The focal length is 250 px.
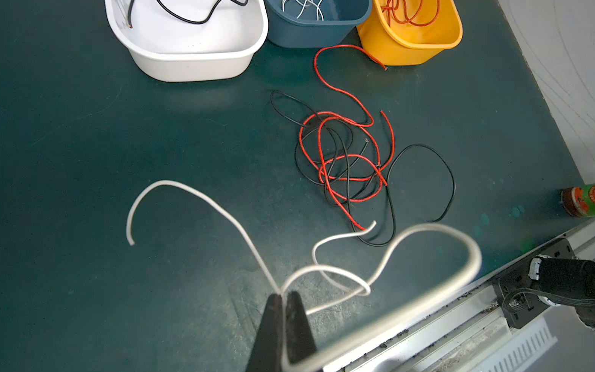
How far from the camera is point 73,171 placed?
24.4cm

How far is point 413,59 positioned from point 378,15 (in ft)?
0.316

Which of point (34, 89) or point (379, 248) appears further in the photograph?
point (379, 248)

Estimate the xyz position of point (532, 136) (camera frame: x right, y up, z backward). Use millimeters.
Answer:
(462, 94, -529)

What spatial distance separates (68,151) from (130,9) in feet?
0.582

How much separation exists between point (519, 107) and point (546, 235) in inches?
9.19

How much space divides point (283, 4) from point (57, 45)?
0.293 meters

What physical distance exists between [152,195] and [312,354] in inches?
10.07

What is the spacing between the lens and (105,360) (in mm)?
232

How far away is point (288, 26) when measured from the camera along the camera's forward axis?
1.004 ft

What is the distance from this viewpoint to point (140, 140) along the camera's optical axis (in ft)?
0.889

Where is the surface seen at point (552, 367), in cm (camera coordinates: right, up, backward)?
(37.9, -25.1, -42.8)

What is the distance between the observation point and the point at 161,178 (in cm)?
27.3

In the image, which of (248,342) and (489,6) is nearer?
(248,342)

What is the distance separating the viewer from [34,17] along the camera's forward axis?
0.821 feet

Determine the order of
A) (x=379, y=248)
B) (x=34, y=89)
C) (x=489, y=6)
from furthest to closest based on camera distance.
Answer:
(x=489, y=6) → (x=379, y=248) → (x=34, y=89)

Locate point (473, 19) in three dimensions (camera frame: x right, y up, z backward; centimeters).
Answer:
(37.1, 33.2, -54.2)

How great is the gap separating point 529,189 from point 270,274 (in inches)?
19.61

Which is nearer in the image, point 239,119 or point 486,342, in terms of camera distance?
point 239,119

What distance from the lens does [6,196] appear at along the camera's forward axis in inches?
8.70

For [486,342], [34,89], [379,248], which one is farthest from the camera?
[486,342]

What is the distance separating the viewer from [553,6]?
561 millimetres

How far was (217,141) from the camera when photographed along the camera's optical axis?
0.992 ft
